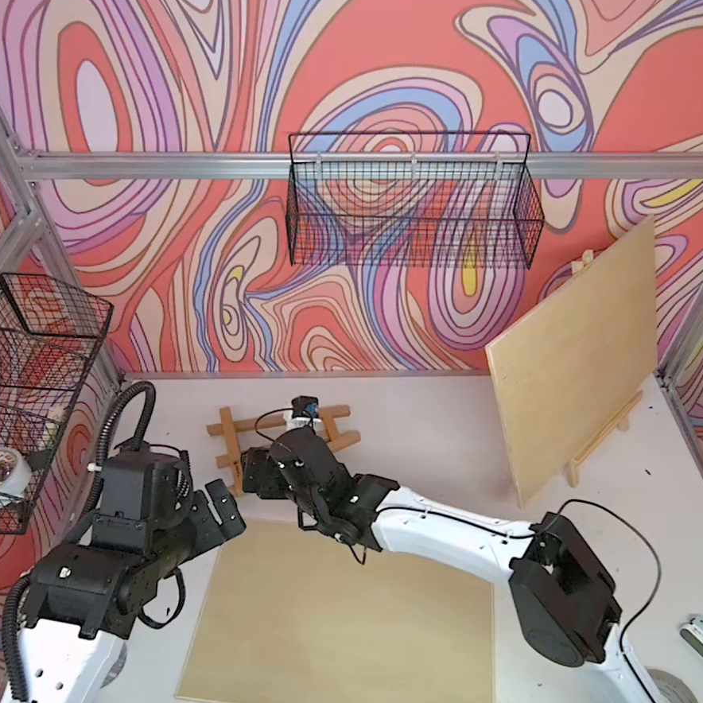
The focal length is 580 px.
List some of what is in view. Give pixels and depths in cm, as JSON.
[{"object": "patterned tape roll", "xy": [7, 470], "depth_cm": 72.8}]
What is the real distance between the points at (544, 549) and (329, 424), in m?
0.60
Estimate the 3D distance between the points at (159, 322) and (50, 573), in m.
0.79
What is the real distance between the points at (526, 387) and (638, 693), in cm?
41.7
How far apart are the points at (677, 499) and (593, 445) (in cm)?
18.7
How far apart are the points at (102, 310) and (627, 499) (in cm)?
92.2
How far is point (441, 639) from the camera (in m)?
0.87
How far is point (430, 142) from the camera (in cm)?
91.5
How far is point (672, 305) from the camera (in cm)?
114.7
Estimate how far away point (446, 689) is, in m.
0.82
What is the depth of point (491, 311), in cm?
115.4
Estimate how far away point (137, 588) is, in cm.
47.6
